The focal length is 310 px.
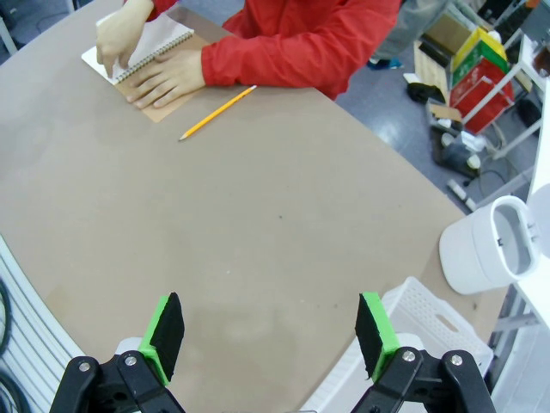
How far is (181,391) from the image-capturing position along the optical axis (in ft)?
1.168

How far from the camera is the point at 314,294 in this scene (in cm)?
43.4

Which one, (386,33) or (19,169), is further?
(386,33)

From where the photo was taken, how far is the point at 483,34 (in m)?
1.623

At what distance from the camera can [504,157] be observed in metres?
1.887

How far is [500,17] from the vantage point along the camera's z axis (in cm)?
202.0

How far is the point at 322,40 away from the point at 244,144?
9.22 inches

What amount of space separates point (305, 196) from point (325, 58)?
0.818 feet

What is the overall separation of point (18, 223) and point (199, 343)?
355 millimetres

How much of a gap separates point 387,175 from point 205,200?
0.315 m

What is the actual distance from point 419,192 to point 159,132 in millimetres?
469

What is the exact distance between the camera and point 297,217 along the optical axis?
47.2 cm

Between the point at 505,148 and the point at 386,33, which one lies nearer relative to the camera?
the point at 386,33

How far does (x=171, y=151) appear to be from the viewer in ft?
1.559

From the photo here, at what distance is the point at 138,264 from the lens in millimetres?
406

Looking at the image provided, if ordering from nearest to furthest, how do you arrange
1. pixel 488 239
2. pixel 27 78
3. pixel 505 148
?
pixel 488 239 → pixel 27 78 → pixel 505 148

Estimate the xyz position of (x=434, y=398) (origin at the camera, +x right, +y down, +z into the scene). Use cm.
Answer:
(5.4, 6.3, 8.3)

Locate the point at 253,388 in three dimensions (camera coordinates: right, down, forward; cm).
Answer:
(-2.9, 23.4, 37.4)

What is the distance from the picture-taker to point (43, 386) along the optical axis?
415 millimetres

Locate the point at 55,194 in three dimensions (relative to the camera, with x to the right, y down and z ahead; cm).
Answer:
(-35.4, -3.1, 41.5)

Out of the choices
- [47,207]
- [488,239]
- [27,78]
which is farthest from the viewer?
[27,78]

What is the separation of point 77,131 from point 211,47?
0.910 feet
